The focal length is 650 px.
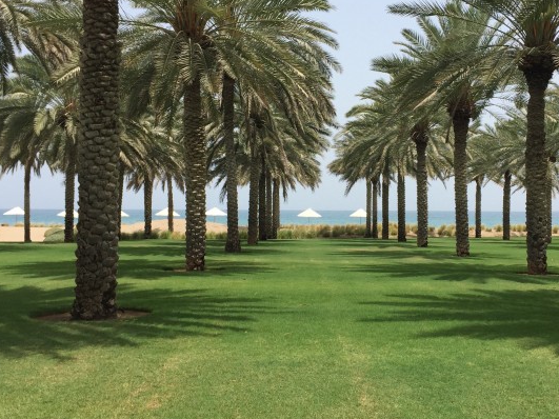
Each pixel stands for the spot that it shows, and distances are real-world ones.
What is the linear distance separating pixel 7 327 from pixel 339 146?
4718 centimetres

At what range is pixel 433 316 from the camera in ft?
32.0

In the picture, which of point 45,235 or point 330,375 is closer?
point 330,375

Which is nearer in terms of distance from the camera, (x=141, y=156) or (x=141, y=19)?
(x=141, y=19)

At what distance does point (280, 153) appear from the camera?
3064cm

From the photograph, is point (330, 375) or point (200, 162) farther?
point (200, 162)

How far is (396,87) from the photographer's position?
18544 millimetres

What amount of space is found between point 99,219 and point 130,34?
9.18m

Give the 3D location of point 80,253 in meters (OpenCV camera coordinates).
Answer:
(-2.91, 0.63, 9.93)

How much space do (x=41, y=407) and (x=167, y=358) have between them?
6.03ft

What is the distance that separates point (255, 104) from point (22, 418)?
821 inches

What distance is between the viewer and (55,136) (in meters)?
35.9

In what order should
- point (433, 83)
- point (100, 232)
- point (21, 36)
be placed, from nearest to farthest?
point (100, 232) → point (433, 83) → point (21, 36)

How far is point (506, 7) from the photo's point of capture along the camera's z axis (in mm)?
16821

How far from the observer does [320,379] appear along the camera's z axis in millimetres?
6430

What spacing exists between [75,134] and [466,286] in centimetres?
2393

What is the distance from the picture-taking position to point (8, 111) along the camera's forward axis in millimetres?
32362

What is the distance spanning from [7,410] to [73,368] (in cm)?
135

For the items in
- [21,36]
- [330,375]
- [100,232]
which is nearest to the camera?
[330,375]

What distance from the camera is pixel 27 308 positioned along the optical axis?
34.6 feet

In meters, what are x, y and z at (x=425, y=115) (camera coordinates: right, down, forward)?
(4.81, -3.10, 21.12)

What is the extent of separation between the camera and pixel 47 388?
626 centimetres

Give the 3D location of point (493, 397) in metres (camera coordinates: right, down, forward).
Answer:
(1.89, 1.66, 5.75)
